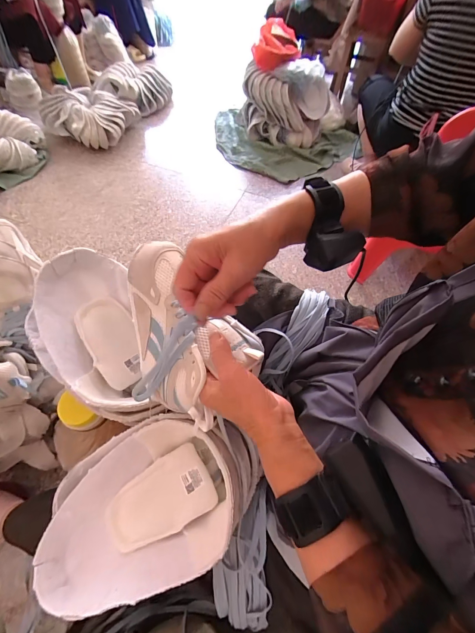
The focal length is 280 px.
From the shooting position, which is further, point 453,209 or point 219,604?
point 219,604

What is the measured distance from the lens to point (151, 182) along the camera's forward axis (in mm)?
1305

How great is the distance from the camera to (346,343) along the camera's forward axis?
368 millimetres

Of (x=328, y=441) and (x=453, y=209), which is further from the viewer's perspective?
(x=328, y=441)

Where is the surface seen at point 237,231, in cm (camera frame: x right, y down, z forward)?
(0.1, -7.8, 25.5)

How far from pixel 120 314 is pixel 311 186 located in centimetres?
29.9

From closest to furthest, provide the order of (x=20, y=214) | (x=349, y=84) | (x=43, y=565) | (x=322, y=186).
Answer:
(x=322, y=186)
(x=43, y=565)
(x=20, y=214)
(x=349, y=84)

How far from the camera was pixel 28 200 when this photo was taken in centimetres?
121.4

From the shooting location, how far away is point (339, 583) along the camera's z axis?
20.5 centimetres

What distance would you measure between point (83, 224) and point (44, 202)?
8.73 inches

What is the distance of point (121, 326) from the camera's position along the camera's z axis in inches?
15.83

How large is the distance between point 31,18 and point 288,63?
1.405m

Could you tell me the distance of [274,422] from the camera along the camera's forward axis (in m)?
0.257

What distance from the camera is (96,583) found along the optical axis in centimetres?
30.6

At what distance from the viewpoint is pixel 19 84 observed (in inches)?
57.42

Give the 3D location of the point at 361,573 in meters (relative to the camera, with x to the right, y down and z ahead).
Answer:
(0.088, 0.180, 0.206)

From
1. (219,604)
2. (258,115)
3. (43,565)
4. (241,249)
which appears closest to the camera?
(241,249)

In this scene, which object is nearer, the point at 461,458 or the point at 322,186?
the point at 461,458

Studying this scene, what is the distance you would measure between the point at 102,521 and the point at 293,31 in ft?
6.574

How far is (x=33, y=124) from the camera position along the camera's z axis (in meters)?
1.355

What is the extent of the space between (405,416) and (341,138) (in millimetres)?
1797

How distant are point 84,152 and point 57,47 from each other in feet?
2.488

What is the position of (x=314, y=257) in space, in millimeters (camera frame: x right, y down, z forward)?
(76, -59, 276)
